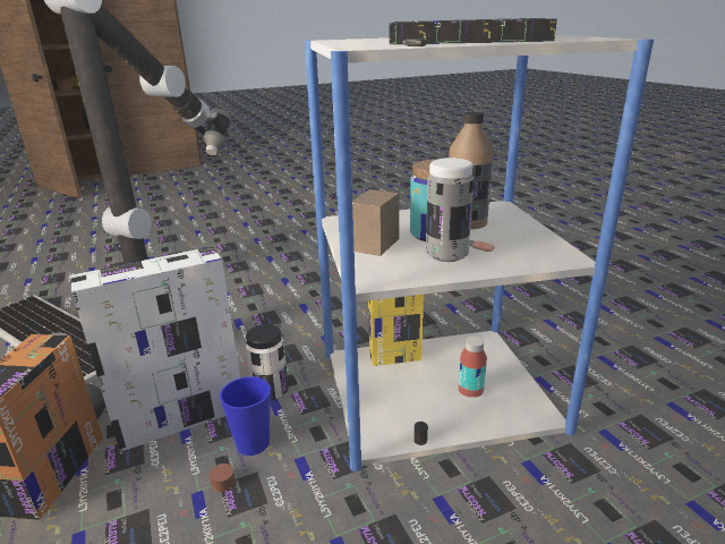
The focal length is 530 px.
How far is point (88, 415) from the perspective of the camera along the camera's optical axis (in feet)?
2.683

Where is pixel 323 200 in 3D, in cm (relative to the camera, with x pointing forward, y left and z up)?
(89.9, 6.7, 12.3)

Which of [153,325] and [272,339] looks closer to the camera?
[153,325]

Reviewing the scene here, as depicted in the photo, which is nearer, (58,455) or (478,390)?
(58,455)

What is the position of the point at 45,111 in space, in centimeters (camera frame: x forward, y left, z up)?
(192.2, 115.6, 58.5)

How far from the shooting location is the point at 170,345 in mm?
799

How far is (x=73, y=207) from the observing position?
1.931 metres

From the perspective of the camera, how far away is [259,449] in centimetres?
81.5

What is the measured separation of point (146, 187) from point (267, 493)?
171.3 cm

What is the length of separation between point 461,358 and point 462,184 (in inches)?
13.16

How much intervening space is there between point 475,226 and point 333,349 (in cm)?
38.0

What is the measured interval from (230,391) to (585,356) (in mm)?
536

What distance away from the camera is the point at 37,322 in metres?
1.162

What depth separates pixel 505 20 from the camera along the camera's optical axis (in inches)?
23.60

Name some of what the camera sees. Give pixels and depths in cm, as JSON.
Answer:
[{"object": "book", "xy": [475, 31], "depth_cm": 60.6}, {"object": "box", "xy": [375, 221], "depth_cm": 74.2}, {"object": "jar", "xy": [449, 209], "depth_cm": 69.9}, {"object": "cap", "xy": [222, 477], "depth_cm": 75.1}]

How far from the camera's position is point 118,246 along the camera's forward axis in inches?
62.53

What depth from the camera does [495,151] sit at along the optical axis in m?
2.554

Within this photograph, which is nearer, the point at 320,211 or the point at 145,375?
the point at 145,375
